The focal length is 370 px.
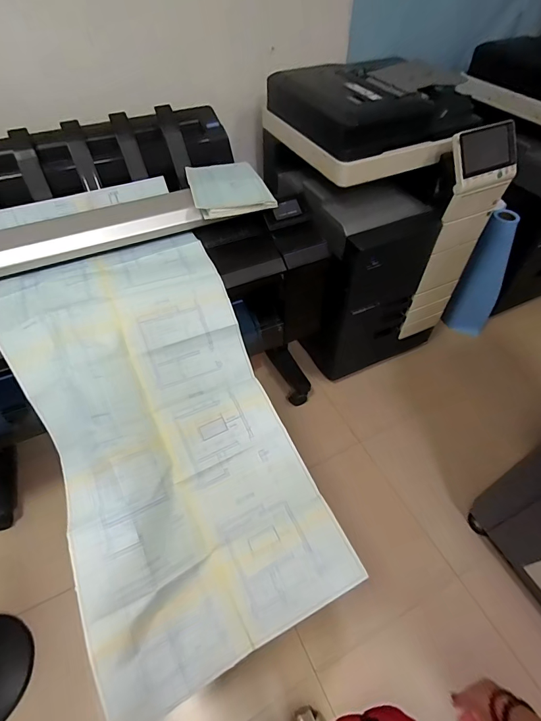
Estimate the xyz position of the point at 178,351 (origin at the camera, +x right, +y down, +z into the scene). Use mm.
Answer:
(-255, -24, 1032)

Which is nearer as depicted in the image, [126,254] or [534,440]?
[126,254]

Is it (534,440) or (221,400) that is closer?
(221,400)

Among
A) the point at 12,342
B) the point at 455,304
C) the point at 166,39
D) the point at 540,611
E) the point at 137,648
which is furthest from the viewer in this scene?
the point at 455,304

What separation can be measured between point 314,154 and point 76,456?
128.1cm

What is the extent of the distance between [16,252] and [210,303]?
63.1cm

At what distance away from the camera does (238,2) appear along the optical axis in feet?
4.970

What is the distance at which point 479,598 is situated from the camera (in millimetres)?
1347

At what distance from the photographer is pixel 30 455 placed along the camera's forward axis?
5.349 ft

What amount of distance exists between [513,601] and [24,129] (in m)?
2.295

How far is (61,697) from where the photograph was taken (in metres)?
1.400

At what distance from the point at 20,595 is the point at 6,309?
3.977 ft

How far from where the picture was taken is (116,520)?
842 millimetres

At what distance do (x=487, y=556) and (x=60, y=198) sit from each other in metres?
1.985

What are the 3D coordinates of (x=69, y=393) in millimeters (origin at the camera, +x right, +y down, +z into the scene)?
(-477, 79, 888)

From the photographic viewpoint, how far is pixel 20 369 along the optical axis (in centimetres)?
90.9

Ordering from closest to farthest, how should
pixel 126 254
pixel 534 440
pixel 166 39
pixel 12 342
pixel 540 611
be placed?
pixel 12 342
pixel 126 254
pixel 540 611
pixel 166 39
pixel 534 440

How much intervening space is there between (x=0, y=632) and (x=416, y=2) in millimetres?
3068

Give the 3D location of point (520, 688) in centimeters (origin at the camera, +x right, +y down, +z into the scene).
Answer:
(80.4, 105.6, 120.6)

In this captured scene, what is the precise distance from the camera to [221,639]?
820 mm

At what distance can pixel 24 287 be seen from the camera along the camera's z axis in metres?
1.030

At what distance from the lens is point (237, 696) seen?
117.9cm

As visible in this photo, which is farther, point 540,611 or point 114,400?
point 540,611
